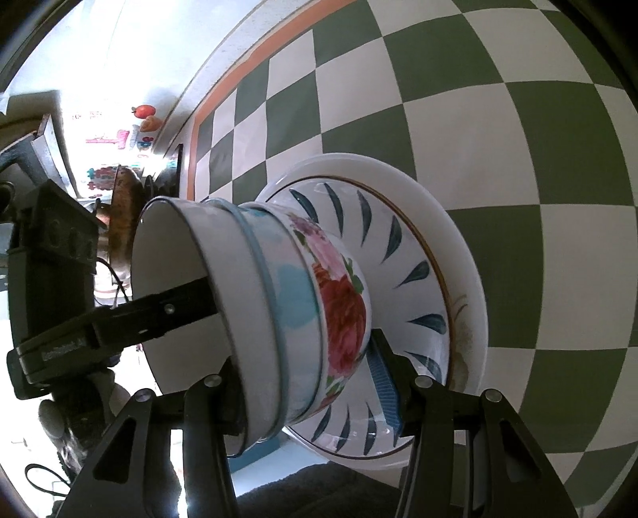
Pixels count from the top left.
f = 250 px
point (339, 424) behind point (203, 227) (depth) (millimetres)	79
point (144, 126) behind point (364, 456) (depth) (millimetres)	263
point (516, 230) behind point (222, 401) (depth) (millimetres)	20
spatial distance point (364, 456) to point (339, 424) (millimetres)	31
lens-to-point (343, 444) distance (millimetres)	142
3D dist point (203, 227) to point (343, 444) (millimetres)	160
